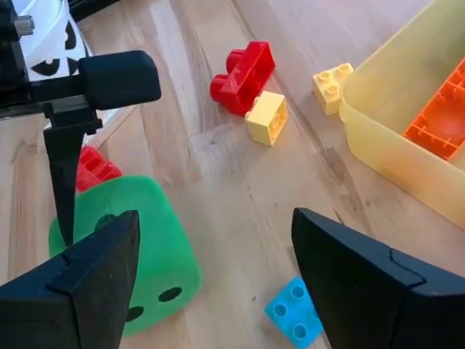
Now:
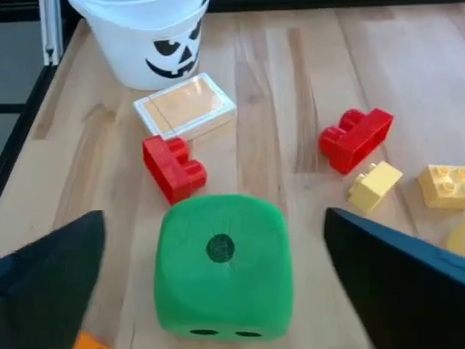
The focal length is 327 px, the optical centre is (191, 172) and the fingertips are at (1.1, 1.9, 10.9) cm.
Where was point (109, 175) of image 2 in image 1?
[43, 203]
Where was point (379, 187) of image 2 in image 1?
[265, 118]
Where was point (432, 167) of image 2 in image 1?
[316, 77]
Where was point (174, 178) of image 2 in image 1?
[87, 187]
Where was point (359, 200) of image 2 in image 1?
[258, 136]
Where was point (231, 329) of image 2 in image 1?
[152, 294]
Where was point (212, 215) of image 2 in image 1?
[94, 203]
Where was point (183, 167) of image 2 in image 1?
[94, 174]
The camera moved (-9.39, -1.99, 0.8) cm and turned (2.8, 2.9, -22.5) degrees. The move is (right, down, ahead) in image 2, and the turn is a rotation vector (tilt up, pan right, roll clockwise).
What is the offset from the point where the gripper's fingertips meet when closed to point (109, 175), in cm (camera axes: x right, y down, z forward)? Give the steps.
Same point in image 1: (43, 203)
Lens distortion: small
Corrected for the turn = (43, 203) rotated by (-2.8, -2.9, 22.5) degrees = (19, 156)
Parallax in x = 19 - 109 = -90 px
Pixels from centre = 19 - 191 = -172 px
Depth = (focal length × move right - pixels from centre × move ahead) / parallax = (327 × (-9.39) - (-172) × 0.8) / (-90) = (-3070.53 - (-137.6)) / (-90) = -2932.93 / (-90) = 32.6 cm
Right of the camera = (x - centre x) × depth / focal length = (109 - 191) × 32.6 / 327 = -8.2 cm
Down from the camera = (y - centre y) × depth / focal length = (175 - 172) × 32.6 / 327 = 0.3 cm
From the fingertips = (right, down, depth) - fingertips = (-8.2, 0.3, 32.6) - (1.1, 1.9, 10.9) = (-9.3, -1.6, 21.7) cm
Between the fingers? no
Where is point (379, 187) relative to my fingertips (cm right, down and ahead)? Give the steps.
Same point in image 1: (265, 118)
Lens distortion: small
Corrected for the turn = (265, 118) rotated by (-2.8, -2.9, 22.5) degrees = (260, 163)
Parallax in x = 260 - 379 = -119 px
Pixels from centre = 260 - 191 = 69 px
Depth = (focal length × move right - pixels from centre × move ahead) / parallax = (327 × (-9.39) - 69 × 0.8) / (-119) = (-3070.53 - 55.2) / (-119) = -3125.73 / (-119) = 26.3 cm
Right of the camera ≈ 15.3 cm
Down from the camera ≈ 1.2 cm
From the fingertips = (right, down, depth) - fingertips = (15.3, 1.2, 26.3) - (1.1, 1.9, 10.9) = (14.2, -0.7, 15.4) cm
Between the fingers? no
